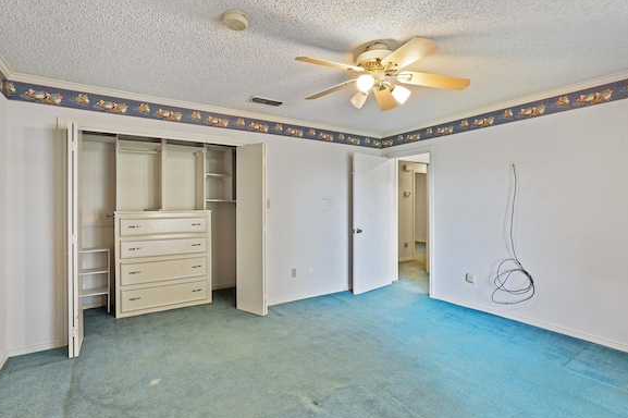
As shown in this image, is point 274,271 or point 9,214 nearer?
point 9,214

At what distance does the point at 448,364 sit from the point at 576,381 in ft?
2.84

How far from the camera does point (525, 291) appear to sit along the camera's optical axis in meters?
3.49

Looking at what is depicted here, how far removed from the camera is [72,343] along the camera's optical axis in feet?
8.80

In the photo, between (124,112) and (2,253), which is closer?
(2,253)

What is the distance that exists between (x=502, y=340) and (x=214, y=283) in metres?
3.79

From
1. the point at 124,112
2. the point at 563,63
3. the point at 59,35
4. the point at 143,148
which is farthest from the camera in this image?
the point at 143,148

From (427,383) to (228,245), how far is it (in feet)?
11.4

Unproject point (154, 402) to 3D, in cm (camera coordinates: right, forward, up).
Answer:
(-105, 209, -127)

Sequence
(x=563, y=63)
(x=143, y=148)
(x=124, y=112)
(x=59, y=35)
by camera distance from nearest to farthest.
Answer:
(x=59, y=35) < (x=563, y=63) < (x=124, y=112) < (x=143, y=148)

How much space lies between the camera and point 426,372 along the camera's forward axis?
2451 mm

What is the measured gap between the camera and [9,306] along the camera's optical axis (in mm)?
2753

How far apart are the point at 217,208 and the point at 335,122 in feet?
7.19

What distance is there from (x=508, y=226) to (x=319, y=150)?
2.58 metres

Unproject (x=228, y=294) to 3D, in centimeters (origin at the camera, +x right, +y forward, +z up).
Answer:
(-124, 459, -123)

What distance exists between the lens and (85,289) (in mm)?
3946

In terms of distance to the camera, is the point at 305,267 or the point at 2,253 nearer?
the point at 2,253

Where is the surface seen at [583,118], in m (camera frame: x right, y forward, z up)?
(2.58, 3.05, 0.87)

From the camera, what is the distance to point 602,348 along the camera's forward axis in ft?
9.35

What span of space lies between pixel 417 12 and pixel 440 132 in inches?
105

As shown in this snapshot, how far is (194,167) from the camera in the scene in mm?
4588

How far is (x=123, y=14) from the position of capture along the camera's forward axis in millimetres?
1907

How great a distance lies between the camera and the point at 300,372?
2.46 m
